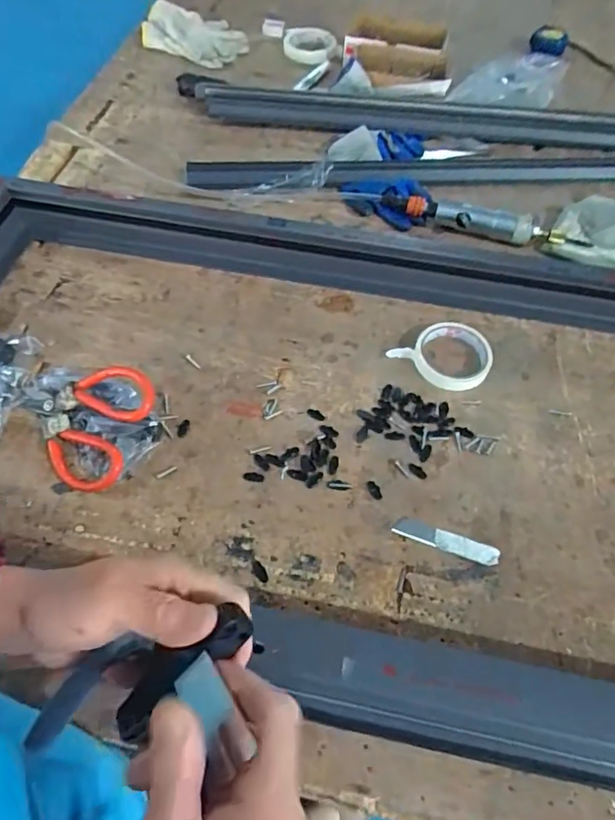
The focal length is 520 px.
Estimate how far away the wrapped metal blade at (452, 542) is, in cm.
52.3
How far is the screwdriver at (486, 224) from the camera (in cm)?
74.9
